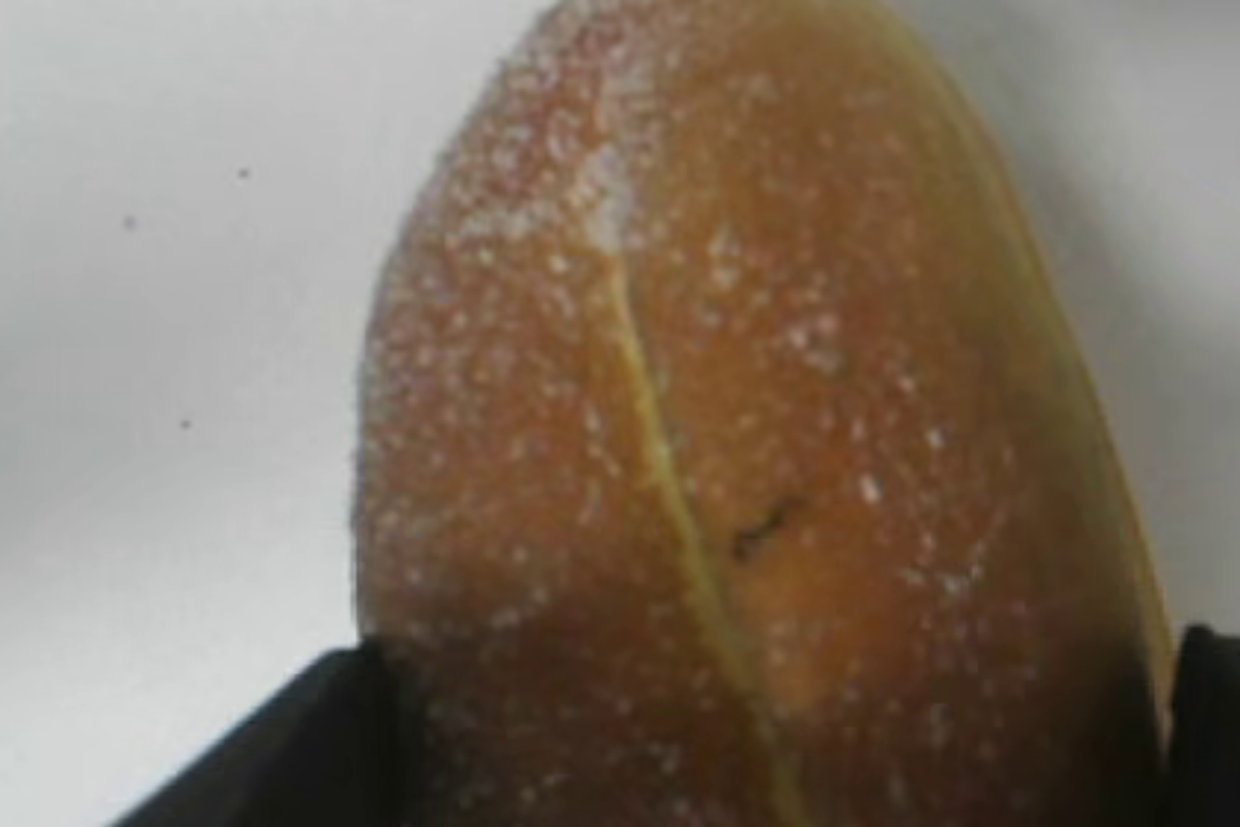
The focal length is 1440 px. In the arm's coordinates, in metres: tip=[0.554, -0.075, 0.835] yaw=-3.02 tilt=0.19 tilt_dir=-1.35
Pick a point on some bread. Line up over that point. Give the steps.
Bread: pixel (731, 548)
Spot straight below the gripper: (783, 740)
Error right in the image ~ -0.004 m
Error up in the image ~ 0.022 m
Image right, in the arm's axes = (cos(yaw), sin(yaw)) = (cos(-3.02), sin(-3.02)) = (-0.993, -0.121)
Image up, in the arm's axes = (-sin(yaw), cos(yaw)) = (0.121, -0.993)
Move = error right * image right + error up * image up = -0.004 * (-0.993, -0.121) + 0.022 * (0.121, -0.993) = (0.007, -0.021) m
Goal = tip + move = (0.554, -0.075) + (0.007, -0.021) = (0.561, -0.096) m
Distance to move = sqrt(0.007**2 + (-0.021)**2) = 0.022 m
Lined up to begin with (within 0.02 m)? 0.022 >= 0.02, so no
